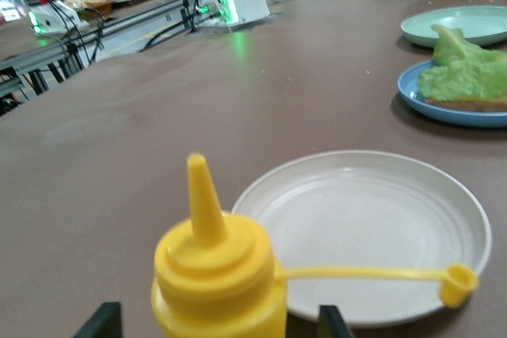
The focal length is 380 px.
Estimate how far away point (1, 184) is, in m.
0.516
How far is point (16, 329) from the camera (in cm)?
29.9
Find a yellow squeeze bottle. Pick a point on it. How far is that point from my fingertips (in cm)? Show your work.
Where the fingertips would meet: pixel (223, 316), depth ≈ 16.4 cm
Yellow squeeze bottle: pixel (218, 286), depth ≈ 11.6 cm
Forward = object depth − fingertip depth = 11.6 − 16.4 = -4.8 cm
Right of the fingertips ≈ 0.2 cm
Down from the fingertips ≈ -2.6 cm
Straight-line distance = √(forward² + right² + down²) = √((-4.8)² + 0.2² + (-2.6)²) = 5.5 cm
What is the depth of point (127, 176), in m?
0.469
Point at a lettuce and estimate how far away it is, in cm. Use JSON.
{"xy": [470, 70], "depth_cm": 45.1}
